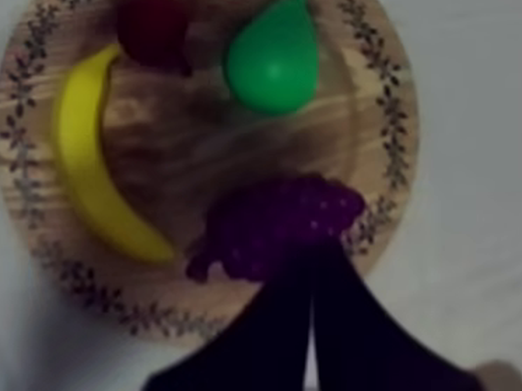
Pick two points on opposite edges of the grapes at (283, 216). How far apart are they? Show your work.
Physical size ≈ 12.3 cm
Edges: (187, 272), (340, 184)
Size in pixels = √((340 - 187)² + (272 - 184)²) = 177 px
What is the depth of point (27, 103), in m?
0.321
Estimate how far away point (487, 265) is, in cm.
45.2
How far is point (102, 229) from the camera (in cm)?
31.6
